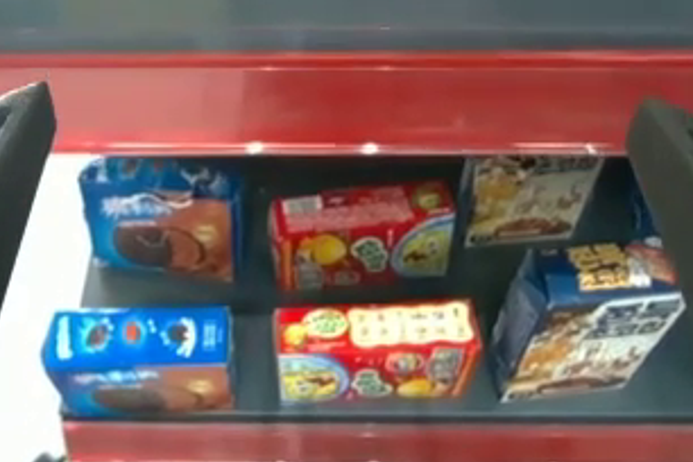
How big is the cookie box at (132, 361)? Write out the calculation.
True size ≈ 13.9 cm
Endpoints: (44, 364), (229, 358)
Size in pixels = sqrt((229 - 44)^2 + (364 - 358)^2) = 185 px
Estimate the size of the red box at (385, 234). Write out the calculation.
True size ≈ 15.2 cm
Endpoints: (273, 243), (451, 229)
Size in pixels = sqrt((451 - 273)^2 + (243 - 229)^2) = 179 px
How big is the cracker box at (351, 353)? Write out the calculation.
True size ≈ 15.1 cm
Endpoints: (280, 357), (479, 347)
Size in pixels = sqrt((479 - 280)^2 + (357 - 347)^2) = 199 px
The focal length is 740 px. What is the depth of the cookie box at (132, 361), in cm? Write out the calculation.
Depth = focal length * true size / size in pixels = 740 * 13.9 / 185 = 55.6 cm
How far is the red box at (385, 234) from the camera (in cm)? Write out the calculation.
Depth = focal length * true size / size in pixels = 740 * 15.2 / 179 = 62.8 cm
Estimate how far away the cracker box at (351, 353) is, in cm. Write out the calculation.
Depth = focal length * true size / size in pixels = 740 * 15.1 / 199 = 56.2 cm
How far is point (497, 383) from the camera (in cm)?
60.7
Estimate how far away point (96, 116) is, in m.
0.30
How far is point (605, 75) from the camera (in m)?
0.28
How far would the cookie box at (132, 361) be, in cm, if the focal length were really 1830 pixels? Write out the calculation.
Depth = focal length * true size / size in pixels = 1830 * 13.9 / 185 = 137.5 cm
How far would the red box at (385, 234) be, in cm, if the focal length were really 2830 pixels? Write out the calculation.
Depth = focal length * true size / size in pixels = 2830 * 15.2 / 179 = 240.3 cm
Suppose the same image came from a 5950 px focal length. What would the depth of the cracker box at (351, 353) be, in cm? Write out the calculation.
Depth = focal length * true size / size in pixels = 5950 * 15.1 / 199 = 451.5 cm
